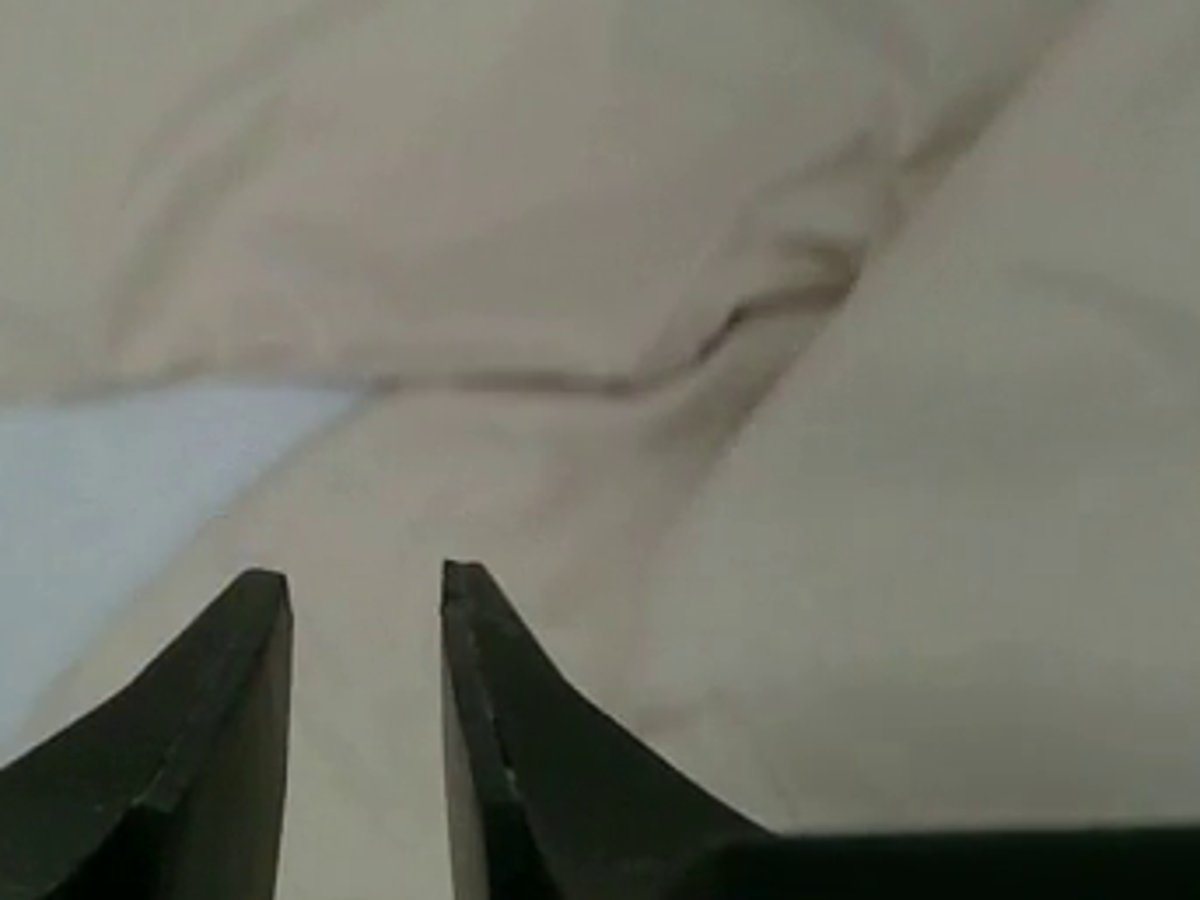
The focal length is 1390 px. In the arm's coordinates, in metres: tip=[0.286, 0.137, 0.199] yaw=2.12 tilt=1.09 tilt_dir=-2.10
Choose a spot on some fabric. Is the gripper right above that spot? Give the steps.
Fabric: pixel (439, 22)
Spot straight below the gripper: (909, 528)
Offset right in the image ~ -0.131 m
Offset up in the image ~ 0.126 m
Image right, in the arm's axes = (cos(yaw), sin(yaw)) = (cos(2.12), sin(2.12)) = (-0.522, 0.853)
Image up, in the arm's axes = (-sin(yaw), cos(yaw)) = (-0.853, -0.522)
Move = offset right * image right + offset up * image up = -0.131 * (-0.522, 0.853) + 0.126 * (-0.853, -0.522) = (-0.039, -0.178) m
Target = tip + move = (0.286, 0.137) + (-0.039, -0.178) = (0.247, -0.041) m
Length of the move = sqrt((-0.039)**2 + (-0.178)**2) = 0.182 m
Lined up (within 0.02 m)? 0.182 >= 0.02, so no
